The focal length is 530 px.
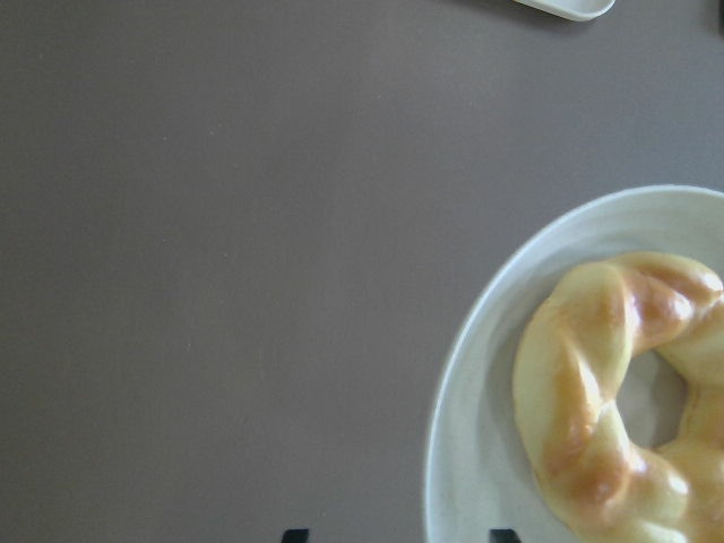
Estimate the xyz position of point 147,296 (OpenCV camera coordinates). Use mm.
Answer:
(-120, 13, 295)

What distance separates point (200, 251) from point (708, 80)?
0.398 metres

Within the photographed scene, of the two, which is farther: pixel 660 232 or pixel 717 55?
pixel 717 55

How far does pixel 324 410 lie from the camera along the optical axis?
1.024ft

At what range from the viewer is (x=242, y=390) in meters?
0.301

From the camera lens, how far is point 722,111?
0.405 meters

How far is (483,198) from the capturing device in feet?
1.148

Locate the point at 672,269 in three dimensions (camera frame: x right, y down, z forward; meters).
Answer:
(0.102, -0.002, 0.173)

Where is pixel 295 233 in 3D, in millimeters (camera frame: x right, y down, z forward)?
(-40, -25, 318)

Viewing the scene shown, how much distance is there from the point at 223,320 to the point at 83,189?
0.106m

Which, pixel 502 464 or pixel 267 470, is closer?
pixel 502 464

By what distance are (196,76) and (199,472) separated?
0.228m

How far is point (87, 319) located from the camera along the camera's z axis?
0.287 m

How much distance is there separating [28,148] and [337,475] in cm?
25.3

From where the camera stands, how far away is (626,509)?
0.166 meters

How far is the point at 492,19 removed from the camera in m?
0.362

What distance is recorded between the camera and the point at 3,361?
0.276 meters

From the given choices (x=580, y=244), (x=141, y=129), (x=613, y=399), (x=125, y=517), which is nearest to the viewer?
(x=613, y=399)

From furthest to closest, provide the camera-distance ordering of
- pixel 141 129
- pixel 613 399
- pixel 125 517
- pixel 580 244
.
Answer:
pixel 141 129, pixel 125 517, pixel 580 244, pixel 613 399

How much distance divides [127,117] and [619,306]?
0.899 ft

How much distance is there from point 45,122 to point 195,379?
165mm

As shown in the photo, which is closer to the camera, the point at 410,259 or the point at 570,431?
the point at 570,431

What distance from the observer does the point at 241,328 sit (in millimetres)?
305
